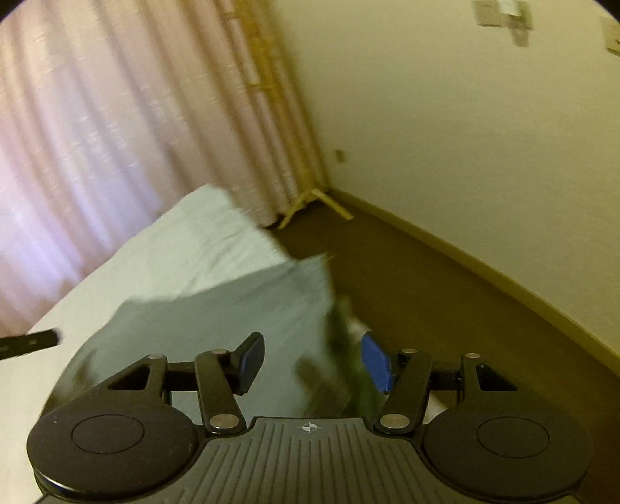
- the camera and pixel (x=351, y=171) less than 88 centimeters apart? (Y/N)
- N
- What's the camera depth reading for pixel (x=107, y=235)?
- It's roughly 125.4 centimeters from the lens.
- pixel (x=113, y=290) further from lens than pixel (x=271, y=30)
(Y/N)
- N
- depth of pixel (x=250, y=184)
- Pixel (x=250, y=184) sits about 158.4 centimeters away.
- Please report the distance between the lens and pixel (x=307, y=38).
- Maybe 109.7 centimeters.
